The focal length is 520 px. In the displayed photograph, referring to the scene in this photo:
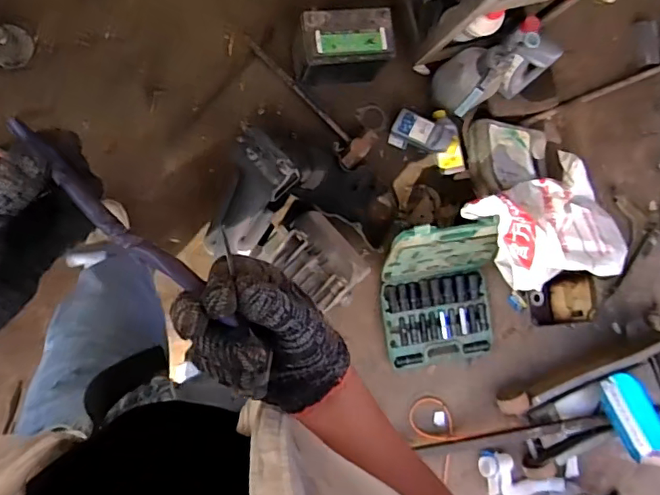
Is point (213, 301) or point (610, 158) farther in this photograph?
point (610, 158)

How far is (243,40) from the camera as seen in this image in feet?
4.698

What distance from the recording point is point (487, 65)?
4.332 ft

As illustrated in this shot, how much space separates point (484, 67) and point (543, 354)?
0.844m

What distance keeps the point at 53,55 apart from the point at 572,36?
5.061 ft

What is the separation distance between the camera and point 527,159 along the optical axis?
1473 mm

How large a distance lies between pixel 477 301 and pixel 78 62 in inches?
50.30

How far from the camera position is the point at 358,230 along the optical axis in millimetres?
1463

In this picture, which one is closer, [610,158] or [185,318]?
[185,318]

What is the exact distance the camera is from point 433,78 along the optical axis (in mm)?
1504

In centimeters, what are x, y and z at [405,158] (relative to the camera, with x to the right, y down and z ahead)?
(22.2, -26.1, 153.8)

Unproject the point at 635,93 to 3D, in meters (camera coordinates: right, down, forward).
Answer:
(0.994, -0.501, 1.717)

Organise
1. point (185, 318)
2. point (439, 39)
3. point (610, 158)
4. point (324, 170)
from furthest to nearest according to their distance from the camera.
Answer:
point (610, 158) → point (324, 170) → point (439, 39) → point (185, 318)

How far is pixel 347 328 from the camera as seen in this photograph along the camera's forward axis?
1.473 m

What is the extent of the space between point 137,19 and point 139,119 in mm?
272

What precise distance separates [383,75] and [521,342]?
88.1 cm

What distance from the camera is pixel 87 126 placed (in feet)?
4.382

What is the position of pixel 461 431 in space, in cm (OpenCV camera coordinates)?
(38.4, 53.7, 153.4)

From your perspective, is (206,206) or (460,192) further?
(460,192)

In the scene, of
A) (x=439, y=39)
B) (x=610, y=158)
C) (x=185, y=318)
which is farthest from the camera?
(x=610, y=158)

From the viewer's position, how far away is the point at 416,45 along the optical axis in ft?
4.782

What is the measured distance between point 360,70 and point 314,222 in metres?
0.472

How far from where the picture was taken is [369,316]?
148.3cm
